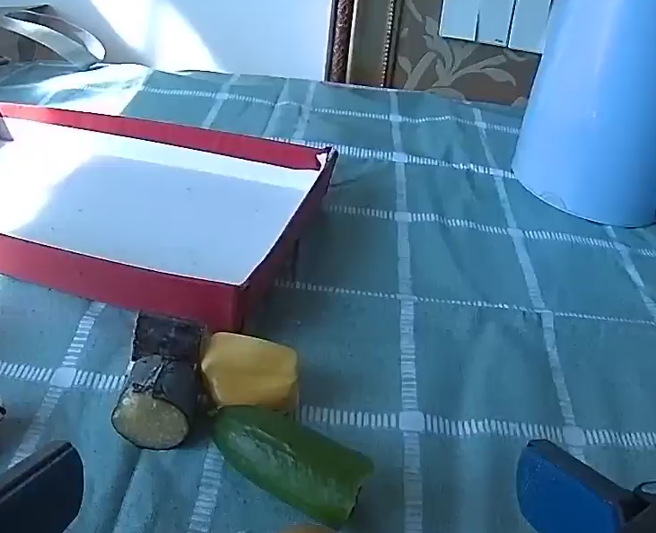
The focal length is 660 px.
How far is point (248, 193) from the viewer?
0.495 metres

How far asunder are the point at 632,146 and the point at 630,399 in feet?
0.787

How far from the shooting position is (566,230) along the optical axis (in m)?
0.514

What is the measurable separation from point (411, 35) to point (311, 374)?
0.565 metres

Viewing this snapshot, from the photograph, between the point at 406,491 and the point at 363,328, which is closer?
the point at 406,491

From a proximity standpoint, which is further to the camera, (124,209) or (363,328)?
(124,209)

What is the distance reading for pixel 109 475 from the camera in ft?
0.909

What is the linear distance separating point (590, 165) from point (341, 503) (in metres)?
0.383

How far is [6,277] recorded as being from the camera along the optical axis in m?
0.386

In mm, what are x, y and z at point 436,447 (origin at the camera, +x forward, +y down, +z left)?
(314, 87, -53)

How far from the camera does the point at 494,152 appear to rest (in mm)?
622

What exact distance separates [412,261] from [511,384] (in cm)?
12.3

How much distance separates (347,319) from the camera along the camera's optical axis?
1.282ft

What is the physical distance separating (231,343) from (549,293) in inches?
8.97

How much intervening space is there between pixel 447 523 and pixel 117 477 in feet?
0.482

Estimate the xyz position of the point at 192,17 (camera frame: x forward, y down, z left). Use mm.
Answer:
(872, -345, 184)

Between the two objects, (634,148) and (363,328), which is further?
(634,148)

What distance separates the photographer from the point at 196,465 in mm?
290

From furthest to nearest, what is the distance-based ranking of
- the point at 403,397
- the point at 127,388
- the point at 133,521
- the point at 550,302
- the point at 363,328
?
the point at 550,302
the point at 363,328
the point at 403,397
the point at 127,388
the point at 133,521

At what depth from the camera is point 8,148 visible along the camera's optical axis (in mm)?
532

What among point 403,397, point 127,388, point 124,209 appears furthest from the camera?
point 124,209

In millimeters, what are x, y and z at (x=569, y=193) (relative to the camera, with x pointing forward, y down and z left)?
(536, -62, -202)

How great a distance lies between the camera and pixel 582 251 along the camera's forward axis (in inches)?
19.21
